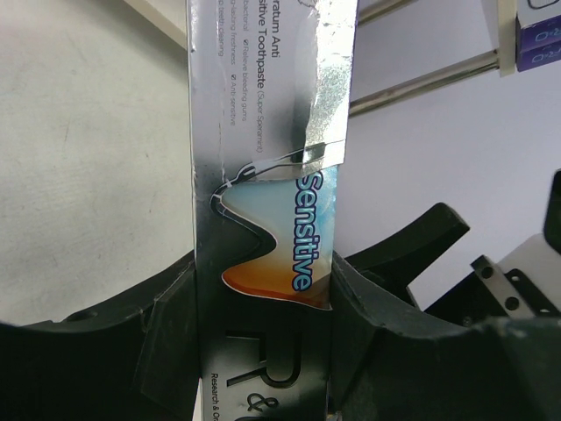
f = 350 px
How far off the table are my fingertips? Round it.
Roughly 8 inches

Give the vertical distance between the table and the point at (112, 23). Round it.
Roughly 0 inches

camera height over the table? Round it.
Roughly 11 inches

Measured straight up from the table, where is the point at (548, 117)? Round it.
Roughly 16 inches

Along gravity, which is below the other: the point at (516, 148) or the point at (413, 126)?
The point at (413, 126)

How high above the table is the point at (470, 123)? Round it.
Roughly 11 inches

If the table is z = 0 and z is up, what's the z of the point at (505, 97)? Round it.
Roughly 14 inches

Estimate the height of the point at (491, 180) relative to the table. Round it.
Roughly 12 inches

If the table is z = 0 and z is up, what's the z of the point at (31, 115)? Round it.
Roughly 0 inches

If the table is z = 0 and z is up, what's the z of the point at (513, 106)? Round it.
Roughly 14 inches

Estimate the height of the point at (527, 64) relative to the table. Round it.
Roughly 14 inches

